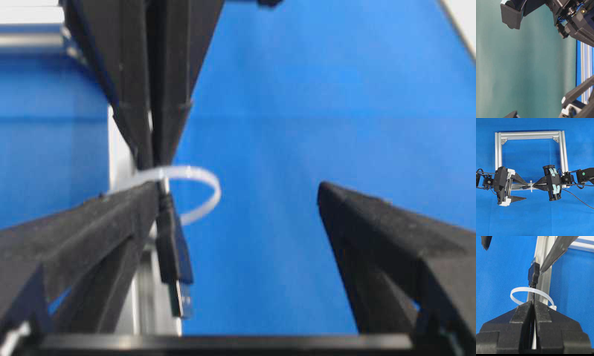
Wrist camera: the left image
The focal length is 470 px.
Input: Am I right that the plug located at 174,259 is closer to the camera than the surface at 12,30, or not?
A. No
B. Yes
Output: B.
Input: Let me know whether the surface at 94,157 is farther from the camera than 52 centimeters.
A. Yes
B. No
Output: B.
